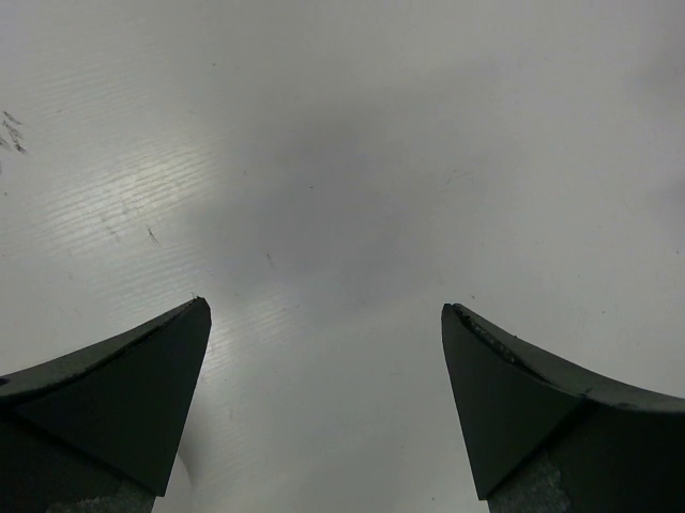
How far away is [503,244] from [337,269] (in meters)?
0.155

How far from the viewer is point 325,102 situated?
31.3cm

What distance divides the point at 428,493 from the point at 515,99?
37.9cm

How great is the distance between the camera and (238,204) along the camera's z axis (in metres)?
0.312

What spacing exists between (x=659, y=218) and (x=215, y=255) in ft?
1.417

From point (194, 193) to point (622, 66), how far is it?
1.272 ft

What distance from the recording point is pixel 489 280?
381 mm

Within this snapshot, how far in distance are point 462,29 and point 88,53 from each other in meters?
0.272

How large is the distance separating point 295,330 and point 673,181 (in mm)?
401

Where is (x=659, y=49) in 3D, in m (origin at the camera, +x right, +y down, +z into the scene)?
(0.292, -0.192, 0.380)

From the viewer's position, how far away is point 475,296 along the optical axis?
15.00 inches

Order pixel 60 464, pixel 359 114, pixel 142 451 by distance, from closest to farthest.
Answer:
pixel 60 464 < pixel 142 451 < pixel 359 114

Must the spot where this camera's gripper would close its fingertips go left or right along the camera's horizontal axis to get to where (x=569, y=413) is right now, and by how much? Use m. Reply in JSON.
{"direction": "right", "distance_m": 0.043}

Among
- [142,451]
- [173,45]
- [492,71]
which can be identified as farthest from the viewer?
[492,71]

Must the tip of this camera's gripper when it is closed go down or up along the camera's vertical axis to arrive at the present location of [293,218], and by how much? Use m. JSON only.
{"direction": "up", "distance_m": 0.049}

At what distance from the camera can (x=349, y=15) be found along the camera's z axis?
305mm

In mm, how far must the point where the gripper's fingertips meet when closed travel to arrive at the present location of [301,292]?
191

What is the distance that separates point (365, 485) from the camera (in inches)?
15.44

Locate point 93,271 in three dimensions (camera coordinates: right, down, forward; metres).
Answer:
(-0.176, 0.009, 0.295)

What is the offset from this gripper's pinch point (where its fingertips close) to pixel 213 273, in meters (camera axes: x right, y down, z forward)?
(-0.091, -0.007, 0.168)

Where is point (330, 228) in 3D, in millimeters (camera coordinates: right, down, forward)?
(-9, -25, 333)

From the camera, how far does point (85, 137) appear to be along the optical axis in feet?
0.910

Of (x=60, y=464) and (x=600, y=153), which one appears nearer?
(x=60, y=464)

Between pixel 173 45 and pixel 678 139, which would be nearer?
pixel 173 45

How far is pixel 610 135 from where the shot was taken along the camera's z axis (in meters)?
0.384

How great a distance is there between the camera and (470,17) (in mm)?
328

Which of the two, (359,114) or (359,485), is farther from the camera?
(359,485)
